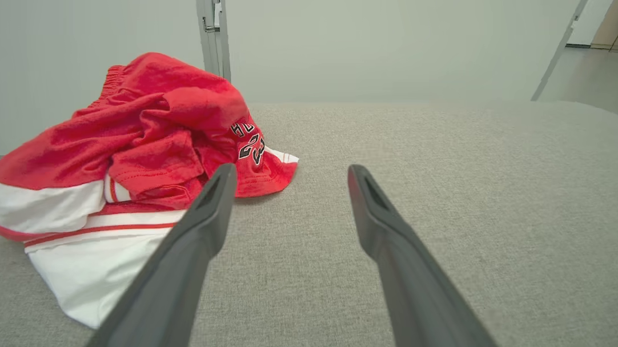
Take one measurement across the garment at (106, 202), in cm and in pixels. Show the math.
Actual size ≈ 20.1 cm
Opposite edges: (32, 265), (240, 93)
Apparent size = √((240 - 32)² + (265 - 93)²) = 270 px
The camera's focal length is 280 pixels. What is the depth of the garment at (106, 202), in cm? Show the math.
Depth = focal length · actual size / apparent size = 280 · 20.1 / 270 = 20.8 cm
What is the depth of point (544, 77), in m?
0.791
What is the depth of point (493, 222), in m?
0.248
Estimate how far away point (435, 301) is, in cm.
6.2
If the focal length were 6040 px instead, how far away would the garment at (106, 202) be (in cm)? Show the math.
Depth = focal length · actual size / apparent size = 6040 · 20.1 / 270 = 449.6 cm
